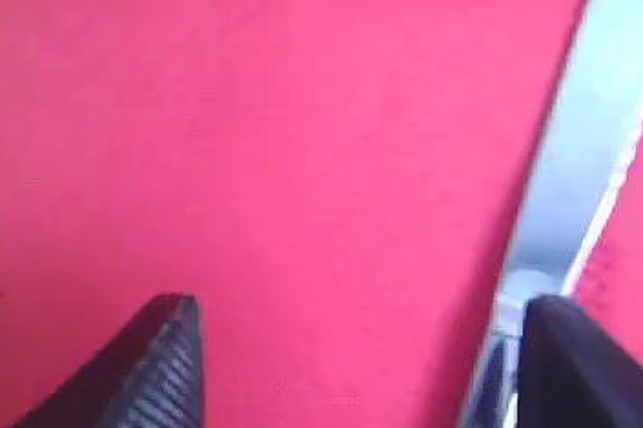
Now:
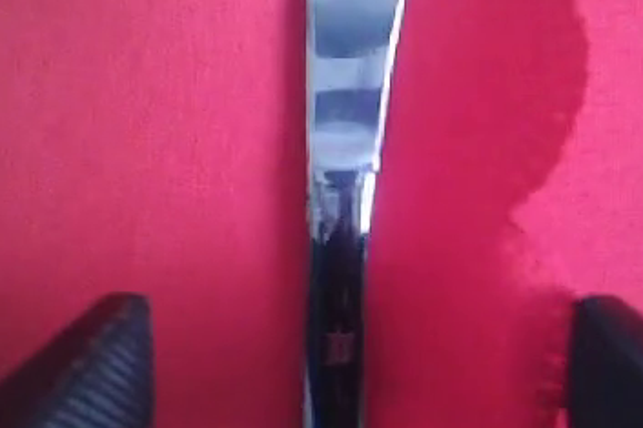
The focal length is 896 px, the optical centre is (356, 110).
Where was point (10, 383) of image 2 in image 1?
on the gripper
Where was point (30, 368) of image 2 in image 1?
on the gripper
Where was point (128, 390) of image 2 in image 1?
on the gripper
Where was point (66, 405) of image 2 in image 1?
on the gripper
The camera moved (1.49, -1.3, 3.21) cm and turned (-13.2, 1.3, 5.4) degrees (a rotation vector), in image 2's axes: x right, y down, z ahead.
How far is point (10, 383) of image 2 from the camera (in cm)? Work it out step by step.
In image 1: it moves with the camera, so can't triangulate
Depth ≈ 9.2 cm
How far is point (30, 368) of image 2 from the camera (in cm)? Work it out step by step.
In image 1: it moves with the camera, so can't triangulate
Depth ≈ 9.4 cm
